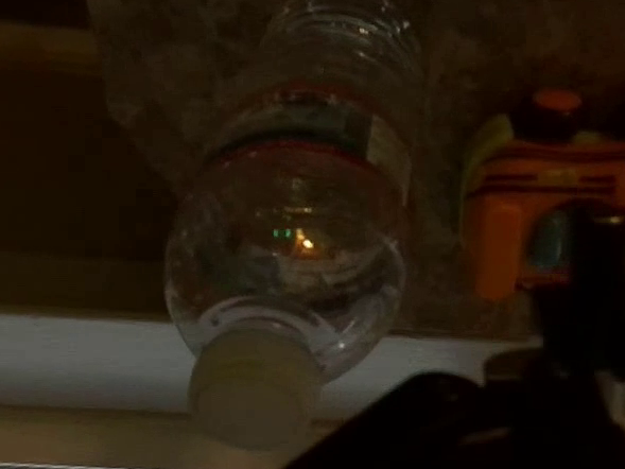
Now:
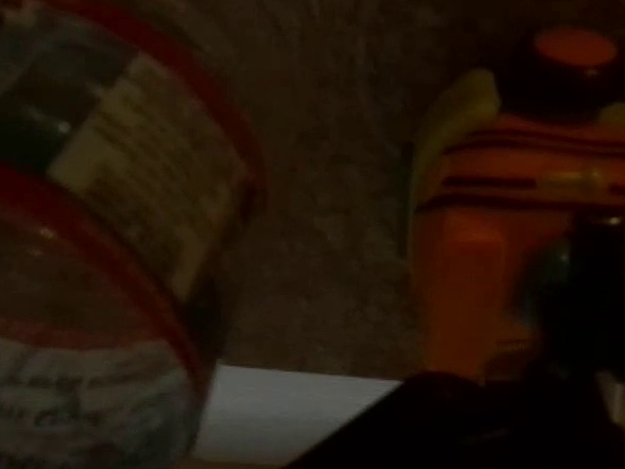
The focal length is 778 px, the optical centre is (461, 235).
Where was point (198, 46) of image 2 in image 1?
[386, 108]
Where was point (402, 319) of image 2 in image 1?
[451, 284]
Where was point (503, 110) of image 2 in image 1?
[515, 137]
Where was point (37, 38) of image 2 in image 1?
[335, 107]
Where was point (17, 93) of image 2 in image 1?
[338, 129]
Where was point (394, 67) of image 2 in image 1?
[448, 115]
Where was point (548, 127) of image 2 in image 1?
[543, 146]
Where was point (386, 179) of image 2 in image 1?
[442, 186]
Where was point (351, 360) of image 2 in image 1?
[415, 316]
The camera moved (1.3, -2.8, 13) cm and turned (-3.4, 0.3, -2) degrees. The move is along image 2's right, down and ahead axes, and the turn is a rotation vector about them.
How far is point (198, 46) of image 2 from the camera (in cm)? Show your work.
Same point in image 1: (386, 108)
Lens distortion: small
Without the rotation = (386, 108) rotated by (3.4, -0.3, 2) degrees = (386, 57)
Parallax in x = 386 - 198 = 188 px
Pixels from centre = 386 - 461 = -75 px
Depth = (focal length * move right - pixels from centre * move ahead) / parallax = (778 * 1.3 - (-75) * 13) / 188 = (1011.4 - (-975)) / 188 = 1986.4 / 188 = 10.6 cm
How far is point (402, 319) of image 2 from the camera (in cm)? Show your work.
Same point in image 1: (451, 284)
Lens distortion: small
Without the rotation = (451, 284) rotated by (3.4, -0.3, 2) degrees = (446, 237)
Parallax in y = 237 - 319 = -82 px
Pixels from centre = 237 - 235 = 2 px
Depth = (focal length * move down - pixels from centre * move ahead) / parallax = (778 * (-2.8) - 2 * 13) / (-82) = (-2178.4 - 26) / (-82) = -2204.4 / (-82) = 26.9 cm
